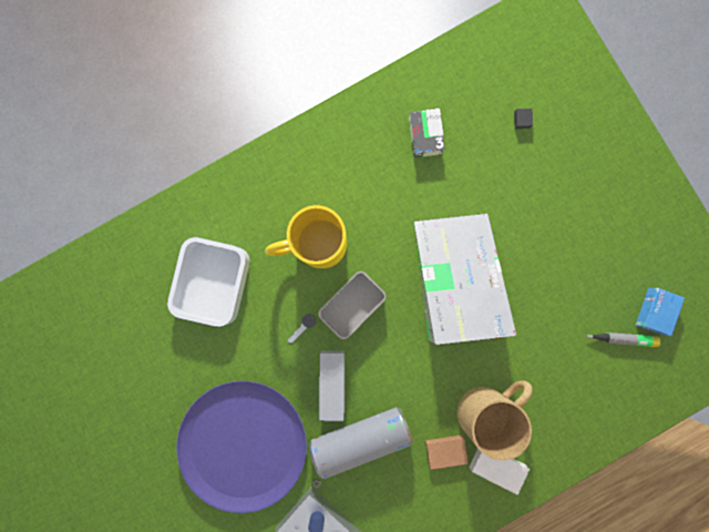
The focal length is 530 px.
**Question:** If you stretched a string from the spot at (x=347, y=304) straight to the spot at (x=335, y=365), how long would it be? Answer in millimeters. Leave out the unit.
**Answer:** 90

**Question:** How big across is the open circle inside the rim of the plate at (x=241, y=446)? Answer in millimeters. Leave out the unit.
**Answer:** 177

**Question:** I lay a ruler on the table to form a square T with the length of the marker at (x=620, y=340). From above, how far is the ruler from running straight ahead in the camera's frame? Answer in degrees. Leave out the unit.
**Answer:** 5

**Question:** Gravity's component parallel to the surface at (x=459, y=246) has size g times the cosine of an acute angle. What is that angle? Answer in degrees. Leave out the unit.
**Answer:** 69

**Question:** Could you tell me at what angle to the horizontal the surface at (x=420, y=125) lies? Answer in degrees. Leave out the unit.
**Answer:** 0

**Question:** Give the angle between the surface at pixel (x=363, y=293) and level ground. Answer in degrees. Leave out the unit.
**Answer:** 0

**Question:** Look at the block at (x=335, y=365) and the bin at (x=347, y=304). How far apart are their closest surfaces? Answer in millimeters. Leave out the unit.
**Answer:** 20

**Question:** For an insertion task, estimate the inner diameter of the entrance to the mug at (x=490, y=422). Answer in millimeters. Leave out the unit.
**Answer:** 69

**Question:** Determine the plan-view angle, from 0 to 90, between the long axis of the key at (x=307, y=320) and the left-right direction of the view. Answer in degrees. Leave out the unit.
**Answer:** 45

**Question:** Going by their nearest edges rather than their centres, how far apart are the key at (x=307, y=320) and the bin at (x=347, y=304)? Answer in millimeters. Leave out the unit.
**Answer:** 8

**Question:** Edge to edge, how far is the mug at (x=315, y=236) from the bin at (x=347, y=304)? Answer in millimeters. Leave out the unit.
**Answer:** 30

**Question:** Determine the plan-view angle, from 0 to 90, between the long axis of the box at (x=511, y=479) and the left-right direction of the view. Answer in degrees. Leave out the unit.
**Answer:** 26

